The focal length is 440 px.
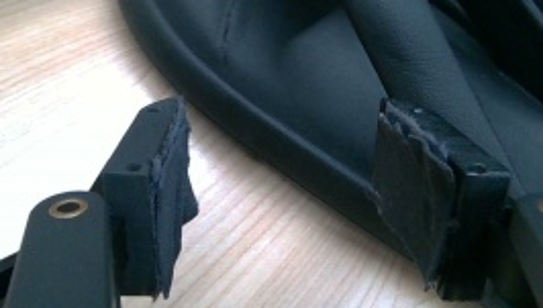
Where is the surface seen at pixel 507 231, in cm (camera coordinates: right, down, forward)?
(3.8, 1.2, 7.5)

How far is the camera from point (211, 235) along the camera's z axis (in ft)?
0.506

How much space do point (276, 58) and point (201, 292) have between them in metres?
0.091

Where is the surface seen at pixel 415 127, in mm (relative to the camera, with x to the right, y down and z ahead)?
(29, -5, 91)

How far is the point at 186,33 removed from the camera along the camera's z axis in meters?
0.159

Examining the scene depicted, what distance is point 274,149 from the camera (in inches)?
6.21

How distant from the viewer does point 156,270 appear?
0.258 feet

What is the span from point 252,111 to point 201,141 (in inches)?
0.96

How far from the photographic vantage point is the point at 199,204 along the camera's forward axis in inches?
6.16

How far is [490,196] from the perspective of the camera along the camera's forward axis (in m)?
0.075

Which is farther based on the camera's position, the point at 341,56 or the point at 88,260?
the point at 341,56

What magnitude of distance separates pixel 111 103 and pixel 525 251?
0.442 feet

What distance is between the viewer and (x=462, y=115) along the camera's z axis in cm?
13.0

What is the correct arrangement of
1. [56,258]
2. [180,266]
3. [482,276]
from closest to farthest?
[56,258] < [482,276] < [180,266]

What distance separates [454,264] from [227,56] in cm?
11.2

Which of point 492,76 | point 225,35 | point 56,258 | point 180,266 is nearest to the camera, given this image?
point 56,258

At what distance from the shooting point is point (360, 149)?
167 mm

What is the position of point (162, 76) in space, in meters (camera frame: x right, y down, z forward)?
(-0.043, -0.030, 0.169)

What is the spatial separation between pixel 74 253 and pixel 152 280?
0.068 feet

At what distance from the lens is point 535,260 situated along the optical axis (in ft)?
0.216

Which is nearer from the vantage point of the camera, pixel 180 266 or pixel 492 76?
pixel 180 266

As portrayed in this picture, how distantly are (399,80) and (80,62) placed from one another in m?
0.113
